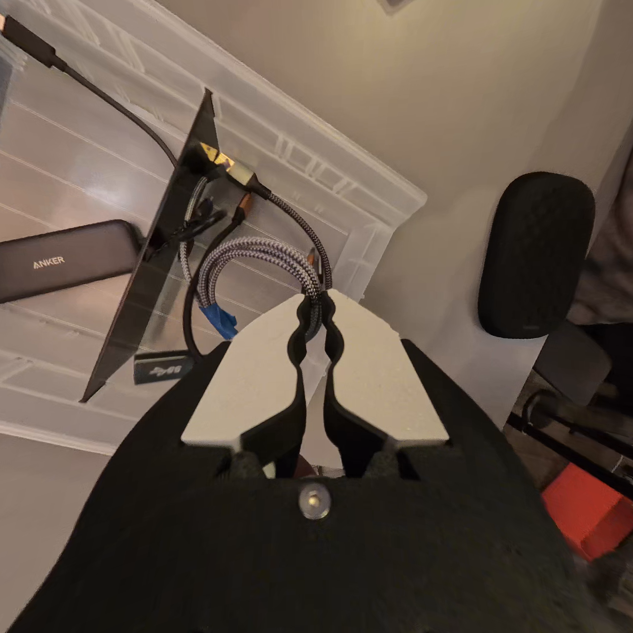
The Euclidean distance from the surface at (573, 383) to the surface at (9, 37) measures 70.7 centimeters.
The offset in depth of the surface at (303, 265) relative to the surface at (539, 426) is -138.4 centimeters.
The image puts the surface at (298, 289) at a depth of 25.6 centimeters.
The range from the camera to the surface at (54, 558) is 25.7 centimeters.
